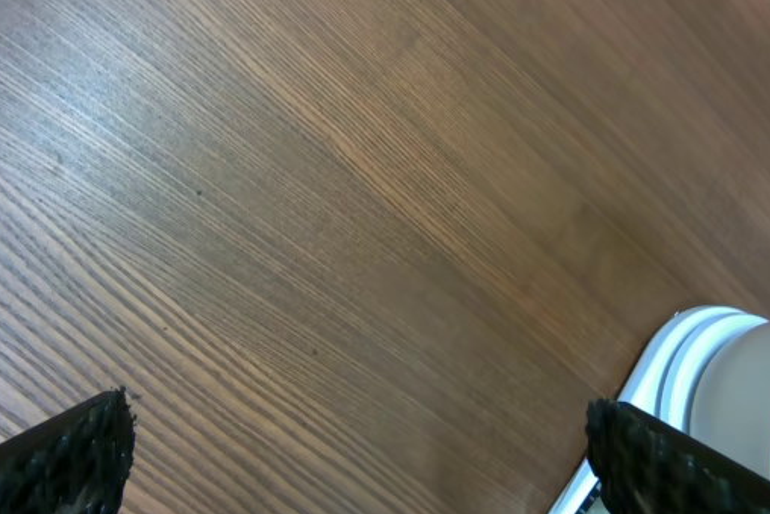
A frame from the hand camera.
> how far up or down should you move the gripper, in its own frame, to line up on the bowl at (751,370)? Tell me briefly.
It's 0.119m down in the gripper's frame.
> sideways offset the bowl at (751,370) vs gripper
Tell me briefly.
0.224m right or so.
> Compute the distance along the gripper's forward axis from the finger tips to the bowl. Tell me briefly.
Approximately 0.156m.
